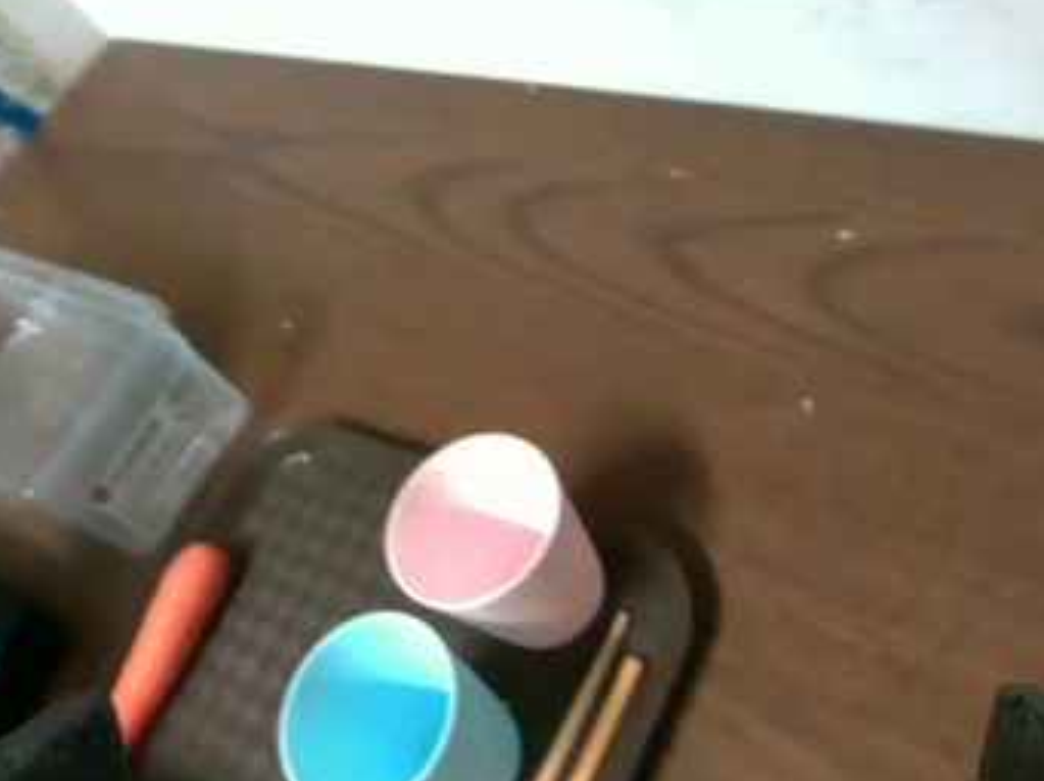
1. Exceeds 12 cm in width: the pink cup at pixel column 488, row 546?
No.
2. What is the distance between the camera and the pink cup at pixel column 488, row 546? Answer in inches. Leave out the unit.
16.9
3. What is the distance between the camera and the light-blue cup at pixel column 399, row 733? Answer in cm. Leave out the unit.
42.1
